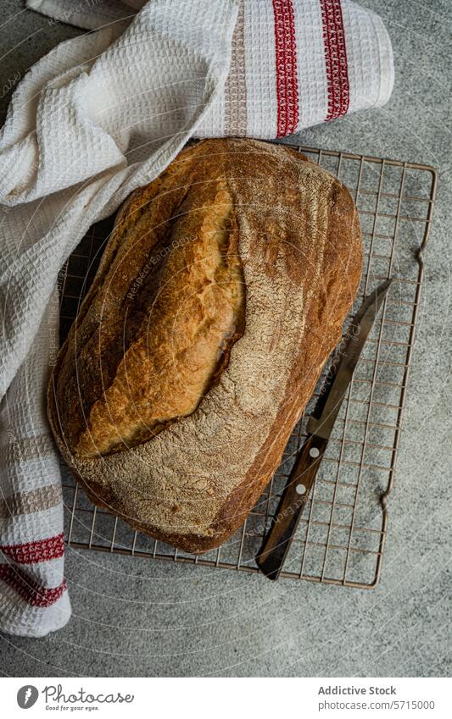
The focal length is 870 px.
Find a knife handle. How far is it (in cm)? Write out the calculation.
Pixel: (292, 507)
Endpoints: (266, 575), (317, 436)
Span in the image = sqrt((317 - 266)**2 + (575 - 436)**2) = 148 px
True span ~ 10.2 cm
Distance = focal length * true span / span in the image = 870 * 10.2 / 148 = 60.0 cm
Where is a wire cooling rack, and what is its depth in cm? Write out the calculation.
Pixel: (363, 410)
Endpoints: (234, 566), (424, 166)
Span in the image = sqrt((424 - 234)**2 + (566 - 166)**2) = 443 px
True span ~ 32.3 cm
Distance = focal length * true span / span in the image = 870 * 32.3 / 443 = 63.4 cm
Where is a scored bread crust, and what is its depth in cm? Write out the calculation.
Pixel: (255, 359)
Endpoints: (140, 528), (289, 149)
Span in the image = sqrt((289 - 140)**2 + (528 - 149)**2) = 407 px
True span ~ 25.4 cm
Distance = focal length * true span / span in the image = 870 * 25.4 / 407 = 54.3 cm
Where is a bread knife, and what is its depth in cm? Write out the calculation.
Pixel: (317, 437)
Endpoints: (266, 574), (388, 279)
Span in the image = sqrt((388 - 266)**2 + (574 - 279)**2) = 319 px
True span ~ 21.9 cm
Distance = focal length * true span / span in the image = 870 * 21.9 / 319 = 59.7 cm
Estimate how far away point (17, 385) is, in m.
0.570
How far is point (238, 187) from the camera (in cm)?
53.5
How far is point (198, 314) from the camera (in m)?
0.523
